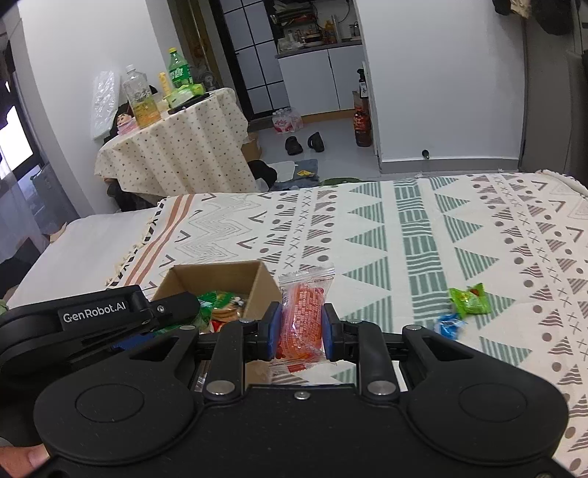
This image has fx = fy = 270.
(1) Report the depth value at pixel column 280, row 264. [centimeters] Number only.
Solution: 47.8
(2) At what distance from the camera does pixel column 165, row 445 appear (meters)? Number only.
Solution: 0.035
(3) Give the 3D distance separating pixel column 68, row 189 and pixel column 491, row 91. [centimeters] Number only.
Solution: 255.9
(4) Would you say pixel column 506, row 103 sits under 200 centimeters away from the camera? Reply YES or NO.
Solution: YES
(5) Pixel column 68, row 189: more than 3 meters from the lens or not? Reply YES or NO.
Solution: NO
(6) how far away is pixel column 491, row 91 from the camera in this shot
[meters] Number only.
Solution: 1.052
